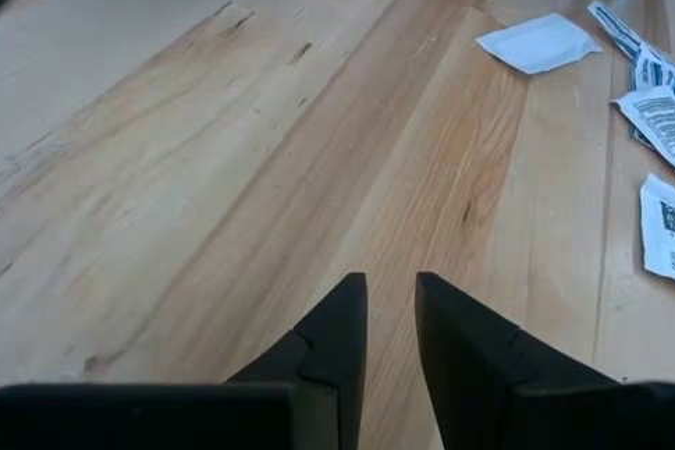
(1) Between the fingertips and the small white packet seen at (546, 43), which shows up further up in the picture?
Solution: the small white packet seen at (546, 43)
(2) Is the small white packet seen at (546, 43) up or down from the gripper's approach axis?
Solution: up
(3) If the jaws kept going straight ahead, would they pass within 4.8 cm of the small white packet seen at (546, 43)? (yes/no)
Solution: no
